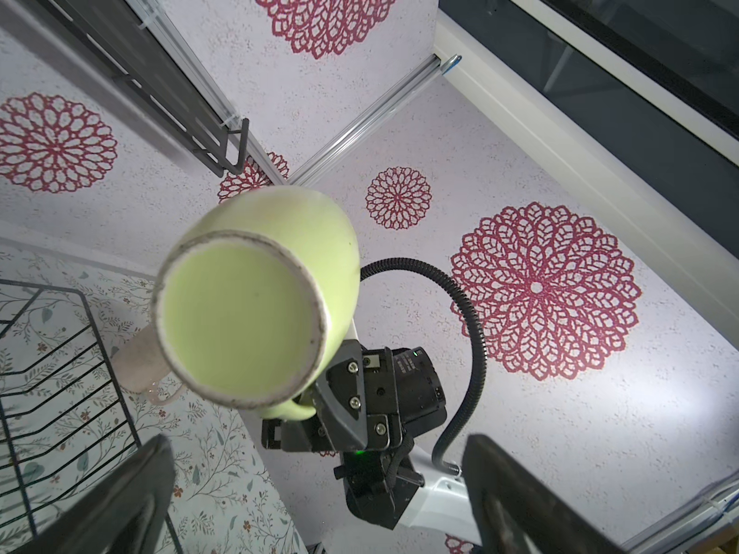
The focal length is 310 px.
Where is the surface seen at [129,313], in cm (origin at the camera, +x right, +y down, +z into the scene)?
(-49.0, 7.0, 57.1)

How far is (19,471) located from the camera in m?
0.287

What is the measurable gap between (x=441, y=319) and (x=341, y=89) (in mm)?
563

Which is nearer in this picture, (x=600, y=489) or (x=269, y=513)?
(x=269, y=513)

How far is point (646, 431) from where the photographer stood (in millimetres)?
726

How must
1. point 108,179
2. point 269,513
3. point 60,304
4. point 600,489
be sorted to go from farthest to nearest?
1. point 600,489
2. point 269,513
3. point 108,179
4. point 60,304

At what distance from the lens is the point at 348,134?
84.1 cm

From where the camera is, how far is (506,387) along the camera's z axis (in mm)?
755

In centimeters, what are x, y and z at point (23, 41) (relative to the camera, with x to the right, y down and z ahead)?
(-40.5, -26.1, 30.7)

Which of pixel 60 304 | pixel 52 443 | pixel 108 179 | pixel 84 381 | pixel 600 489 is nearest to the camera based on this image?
pixel 52 443

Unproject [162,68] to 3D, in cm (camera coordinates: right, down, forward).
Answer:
(-28.7, -27.2, 39.2)

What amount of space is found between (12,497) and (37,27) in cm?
49.4

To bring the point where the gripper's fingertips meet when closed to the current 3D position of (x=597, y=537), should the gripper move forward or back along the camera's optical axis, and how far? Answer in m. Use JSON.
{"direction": "back", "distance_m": 0.031}

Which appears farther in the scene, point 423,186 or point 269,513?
point 423,186

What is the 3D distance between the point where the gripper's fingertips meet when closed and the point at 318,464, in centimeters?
76.2

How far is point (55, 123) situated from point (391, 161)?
0.696m

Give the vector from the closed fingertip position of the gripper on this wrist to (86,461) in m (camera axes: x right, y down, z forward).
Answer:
(-0.353, 0.176, 0.262)

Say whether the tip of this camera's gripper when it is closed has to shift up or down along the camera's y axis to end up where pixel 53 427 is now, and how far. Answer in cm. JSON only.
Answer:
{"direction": "down", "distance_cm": 13.0}

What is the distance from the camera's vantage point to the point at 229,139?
1.799 ft

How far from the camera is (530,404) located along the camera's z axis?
2.453 feet

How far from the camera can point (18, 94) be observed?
0.336 metres

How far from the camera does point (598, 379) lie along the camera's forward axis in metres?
0.745

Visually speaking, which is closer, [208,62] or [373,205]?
[208,62]

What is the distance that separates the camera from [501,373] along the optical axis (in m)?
0.760

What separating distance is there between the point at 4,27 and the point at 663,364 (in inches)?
46.77

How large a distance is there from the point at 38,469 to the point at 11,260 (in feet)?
1.014

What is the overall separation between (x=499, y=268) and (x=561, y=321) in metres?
0.166
